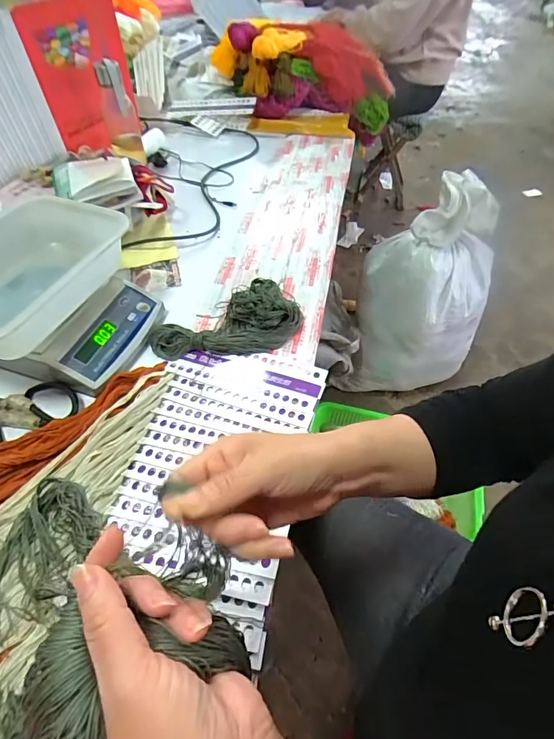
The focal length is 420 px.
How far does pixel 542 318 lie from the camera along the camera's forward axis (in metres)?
1.740

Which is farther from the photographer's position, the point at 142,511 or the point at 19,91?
the point at 19,91

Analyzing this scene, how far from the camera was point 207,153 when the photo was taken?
1.059 meters

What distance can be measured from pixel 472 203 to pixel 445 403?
2.687 ft

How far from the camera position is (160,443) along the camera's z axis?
52.5cm

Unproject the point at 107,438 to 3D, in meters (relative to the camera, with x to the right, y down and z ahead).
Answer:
(-0.209, 0.085, 0.511)

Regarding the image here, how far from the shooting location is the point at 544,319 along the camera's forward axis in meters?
1.737

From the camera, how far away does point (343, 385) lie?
1.349 m

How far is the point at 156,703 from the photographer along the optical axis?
0.177 m

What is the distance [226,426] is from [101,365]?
0.205m

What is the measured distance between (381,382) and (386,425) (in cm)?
99.4

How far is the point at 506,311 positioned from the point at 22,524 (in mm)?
1869

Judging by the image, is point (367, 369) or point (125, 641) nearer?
point (125, 641)

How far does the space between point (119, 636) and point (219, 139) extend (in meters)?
1.200

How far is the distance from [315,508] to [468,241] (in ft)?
3.346

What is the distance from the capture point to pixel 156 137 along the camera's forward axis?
106.9 centimetres

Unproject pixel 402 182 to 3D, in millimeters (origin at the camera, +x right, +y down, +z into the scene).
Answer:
(716, -1069, 2375)

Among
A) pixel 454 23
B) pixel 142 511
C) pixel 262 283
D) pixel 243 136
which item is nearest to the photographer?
pixel 142 511

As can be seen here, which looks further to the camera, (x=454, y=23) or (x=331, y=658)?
(x=454, y=23)

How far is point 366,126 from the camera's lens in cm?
136.6

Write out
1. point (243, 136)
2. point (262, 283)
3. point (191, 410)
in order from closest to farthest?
1. point (191, 410)
2. point (262, 283)
3. point (243, 136)

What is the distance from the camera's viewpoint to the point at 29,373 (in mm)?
605

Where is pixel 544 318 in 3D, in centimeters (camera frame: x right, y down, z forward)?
(112.6, -21.3, 174.8)
